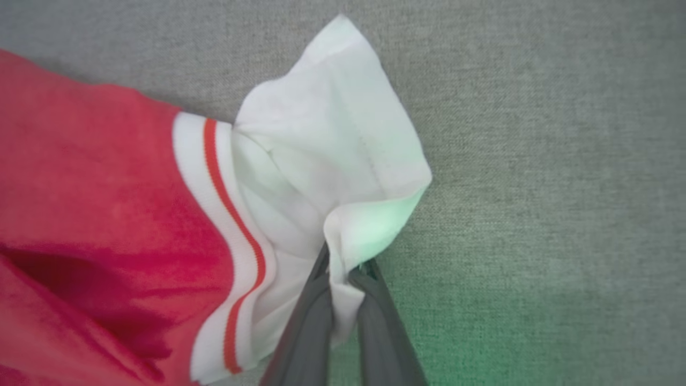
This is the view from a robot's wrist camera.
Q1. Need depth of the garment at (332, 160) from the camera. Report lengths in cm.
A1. 8.9 cm

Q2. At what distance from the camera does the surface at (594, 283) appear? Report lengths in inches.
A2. 3.4 in

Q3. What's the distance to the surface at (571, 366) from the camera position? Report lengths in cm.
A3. 8.4 cm

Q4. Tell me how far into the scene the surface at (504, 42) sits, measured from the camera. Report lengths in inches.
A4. 3.9 in

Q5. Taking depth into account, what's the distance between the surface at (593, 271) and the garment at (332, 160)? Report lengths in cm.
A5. 9.4 cm

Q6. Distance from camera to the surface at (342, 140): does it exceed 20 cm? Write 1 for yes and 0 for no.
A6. 0

